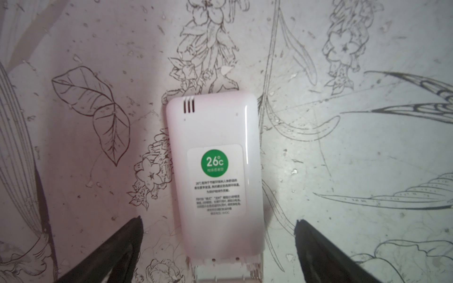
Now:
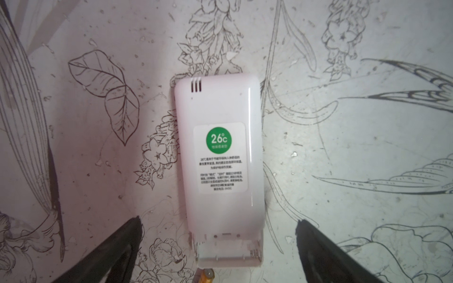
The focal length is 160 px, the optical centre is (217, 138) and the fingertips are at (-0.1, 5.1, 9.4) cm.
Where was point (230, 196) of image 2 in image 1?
[228, 220]
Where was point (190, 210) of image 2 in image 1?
[187, 235]
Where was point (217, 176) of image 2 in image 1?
[213, 200]
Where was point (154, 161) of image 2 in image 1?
[148, 182]
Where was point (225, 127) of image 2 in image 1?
[221, 149]
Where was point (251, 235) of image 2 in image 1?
[251, 258]
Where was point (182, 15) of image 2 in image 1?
[172, 27]
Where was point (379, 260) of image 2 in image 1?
[382, 275]
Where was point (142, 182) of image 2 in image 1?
[136, 202]
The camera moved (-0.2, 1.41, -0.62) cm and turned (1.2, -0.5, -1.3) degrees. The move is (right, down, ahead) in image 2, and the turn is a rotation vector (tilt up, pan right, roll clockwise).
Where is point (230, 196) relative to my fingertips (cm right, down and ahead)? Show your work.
Same point in image 1: (228, 220)
Lens distortion: small
With the camera's turn undone = (228, 220) rotated by (-1.2, 0.5, 1.3) degrees = (228, 225)
Parallax in y = 225 − 196 = 29 px
Pixels from centre = 225 − 138 = 87 px
Depth = (focal length × move down − pixels from centre × move ahead) ÷ parallax = (160 × 1.41 − 87 × (-0.62)) ÷ 29 = (225.6 − (-53.94)) ÷ 29 = 279.54 ÷ 29 = 9.6 cm
Right of the camera ≈ 0.8 cm
Down from the camera ≈ 3.3 cm
From the fingertips = (right, down, depth) − fingertips = (0.8, 3.3, 9.6) − (-0.1, 5.1, 9.4) = (0.9, -1.8, 0.2) cm
Between the fingers? maybe
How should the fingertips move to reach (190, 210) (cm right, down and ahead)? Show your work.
Same point in image 1: (187, 235)
Lens distortion: small
With the camera's turn undone = (187, 235) rotated by (-1.2, 0.5, 1.3) degrees = (186, 239)
Parallax in y = 239 − 210 = 29 px
Pixels from centre = 239 − 138 = 101 px
Depth = (focal length × move down − pixels from centre × move ahead) ÷ parallax = (160 × 1.41 − 101 × (-0.62)) ÷ 29 = (225.6 − (-62.62)) ÷ 29 = 288.22 ÷ 29 = 9.9 cm
Right of the camera ≈ -1.7 cm
Down from the camera ≈ 4.2 cm
From the fingertips = (right, down, depth) − fingertips = (-1.7, 4.2, 9.9) − (-0.1, 5.1, 9.4) = (-1.6, -0.9, 0.5) cm
Between the fingers? maybe
